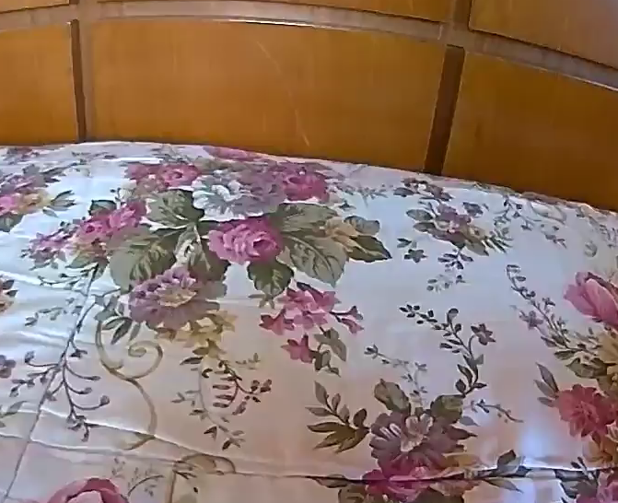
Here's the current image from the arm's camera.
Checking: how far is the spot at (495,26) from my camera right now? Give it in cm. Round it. 53 cm.
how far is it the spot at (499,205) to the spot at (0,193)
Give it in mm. 425 mm.
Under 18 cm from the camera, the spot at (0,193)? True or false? False.
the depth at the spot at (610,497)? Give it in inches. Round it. 9 in.
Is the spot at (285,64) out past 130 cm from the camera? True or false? False.
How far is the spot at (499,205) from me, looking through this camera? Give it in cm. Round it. 47 cm.
